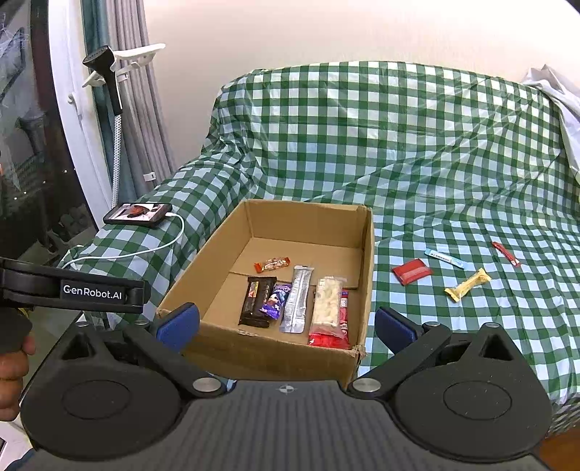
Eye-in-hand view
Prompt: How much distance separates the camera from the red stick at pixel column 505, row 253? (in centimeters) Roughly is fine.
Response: I'd estimate 51 centimeters.

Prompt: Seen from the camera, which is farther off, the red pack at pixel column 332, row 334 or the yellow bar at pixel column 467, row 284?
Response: The yellow bar is the farther one.

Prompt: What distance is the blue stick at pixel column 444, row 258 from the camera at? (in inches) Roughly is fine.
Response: It's roughly 21 inches from the lens.

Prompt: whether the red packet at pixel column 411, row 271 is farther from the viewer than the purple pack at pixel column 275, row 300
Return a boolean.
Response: True

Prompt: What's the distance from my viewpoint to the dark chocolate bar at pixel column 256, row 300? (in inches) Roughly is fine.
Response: Estimated at 18 inches.

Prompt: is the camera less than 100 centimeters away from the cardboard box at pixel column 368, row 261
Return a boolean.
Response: True

